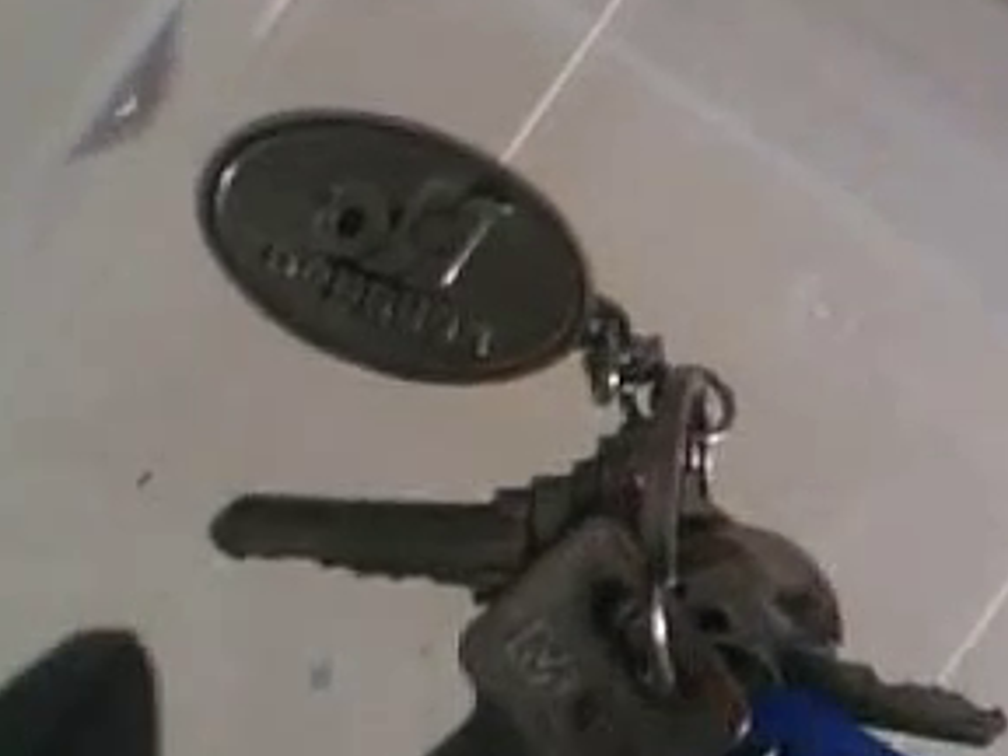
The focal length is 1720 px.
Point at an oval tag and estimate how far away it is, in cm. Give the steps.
Position in the image: (372, 236)
Endpoints: (208, 173), (582, 323)
Size in the image = sqrt((582 - 208)^2 + (323 - 173)^2) = 403 px
True size ≈ 3.8 cm
Depth = focal length * true size / size in the image = 1720 * 3.8 / 403 = 16.2 cm
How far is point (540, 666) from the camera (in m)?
0.165
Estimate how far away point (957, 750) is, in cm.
33.8
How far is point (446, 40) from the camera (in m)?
0.316
